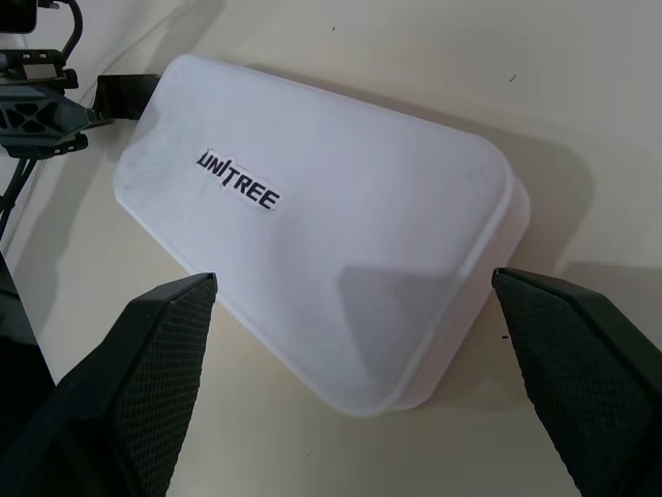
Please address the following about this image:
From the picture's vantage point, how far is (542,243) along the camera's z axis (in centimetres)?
11.7

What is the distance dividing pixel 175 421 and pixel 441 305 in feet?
0.21

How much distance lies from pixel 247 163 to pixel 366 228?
0.06 meters

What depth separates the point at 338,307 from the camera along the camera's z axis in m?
0.12

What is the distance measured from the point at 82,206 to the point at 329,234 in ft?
0.83

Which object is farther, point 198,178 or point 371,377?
point 198,178

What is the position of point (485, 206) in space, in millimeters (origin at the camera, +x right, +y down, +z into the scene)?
(39, -10, 100)

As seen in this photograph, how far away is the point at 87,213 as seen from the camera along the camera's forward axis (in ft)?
0.96

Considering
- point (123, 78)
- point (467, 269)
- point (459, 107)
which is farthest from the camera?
point (123, 78)

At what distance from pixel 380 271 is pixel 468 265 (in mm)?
23

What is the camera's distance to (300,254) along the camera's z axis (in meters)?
0.13

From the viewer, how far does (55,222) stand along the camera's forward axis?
12.65 inches

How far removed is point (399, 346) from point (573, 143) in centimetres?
8.1

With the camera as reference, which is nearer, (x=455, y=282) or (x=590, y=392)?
(x=590, y=392)

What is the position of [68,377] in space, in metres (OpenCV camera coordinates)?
(-0.040, 0.020, 0.063)

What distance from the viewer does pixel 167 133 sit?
0.20 meters

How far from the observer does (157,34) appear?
0.29 m

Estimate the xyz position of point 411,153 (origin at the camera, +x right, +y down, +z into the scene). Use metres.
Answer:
(0.024, -0.026, 0.114)

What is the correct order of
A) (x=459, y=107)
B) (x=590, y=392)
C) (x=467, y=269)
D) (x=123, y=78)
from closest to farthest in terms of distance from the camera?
1. (x=590, y=392)
2. (x=467, y=269)
3. (x=459, y=107)
4. (x=123, y=78)

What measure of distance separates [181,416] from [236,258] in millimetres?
73

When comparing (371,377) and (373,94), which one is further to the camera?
(373,94)

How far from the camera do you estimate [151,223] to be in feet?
0.60

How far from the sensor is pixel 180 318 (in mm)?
78
